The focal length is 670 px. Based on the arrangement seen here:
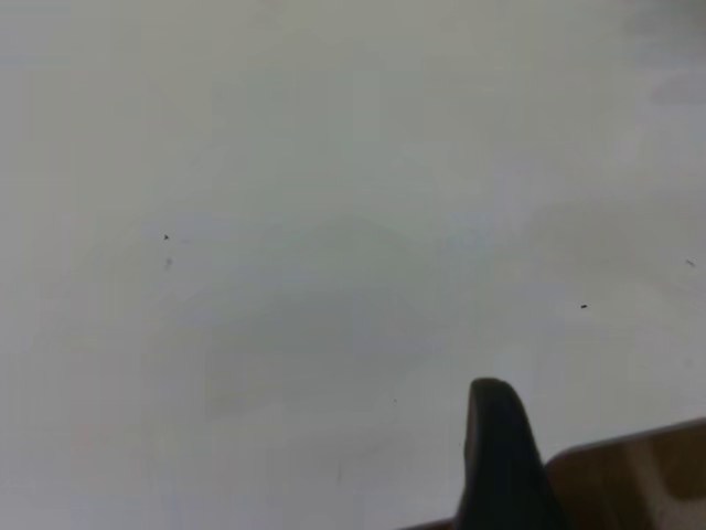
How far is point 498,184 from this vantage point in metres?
0.494

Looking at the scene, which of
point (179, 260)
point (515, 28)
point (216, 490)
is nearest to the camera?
point (216, 490)

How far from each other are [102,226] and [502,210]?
11.33 inches

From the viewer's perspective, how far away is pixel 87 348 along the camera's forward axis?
1.468 ft

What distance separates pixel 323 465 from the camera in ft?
1.338

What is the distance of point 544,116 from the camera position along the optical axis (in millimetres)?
520

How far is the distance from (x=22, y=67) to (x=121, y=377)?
29.6 centimetres

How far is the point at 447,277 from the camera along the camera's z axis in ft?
1.513

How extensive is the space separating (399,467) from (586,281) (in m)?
0.177

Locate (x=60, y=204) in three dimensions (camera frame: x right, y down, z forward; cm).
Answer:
(-22.0, -5.0, 50.0)

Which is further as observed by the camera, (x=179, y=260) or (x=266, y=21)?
(x=266, y=21)

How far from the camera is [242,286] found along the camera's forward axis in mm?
464

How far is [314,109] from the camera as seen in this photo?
1.745 ft

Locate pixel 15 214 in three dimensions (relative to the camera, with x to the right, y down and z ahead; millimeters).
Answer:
(-251, -42, 497)

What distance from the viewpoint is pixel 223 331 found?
44.9 centimetres

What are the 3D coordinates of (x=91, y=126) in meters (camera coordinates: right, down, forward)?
(-0.210, -0.114, 0.531)

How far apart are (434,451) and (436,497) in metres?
0.027

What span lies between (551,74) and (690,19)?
0.129 m

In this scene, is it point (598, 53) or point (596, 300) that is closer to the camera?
point (596, 300)

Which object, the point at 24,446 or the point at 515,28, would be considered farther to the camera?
the point at 515,28

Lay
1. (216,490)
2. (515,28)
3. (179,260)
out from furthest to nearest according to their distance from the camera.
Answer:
(515,28) > (179,260) > (216,490)

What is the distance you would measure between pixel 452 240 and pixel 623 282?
116 mm

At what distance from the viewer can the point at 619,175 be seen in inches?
19.38
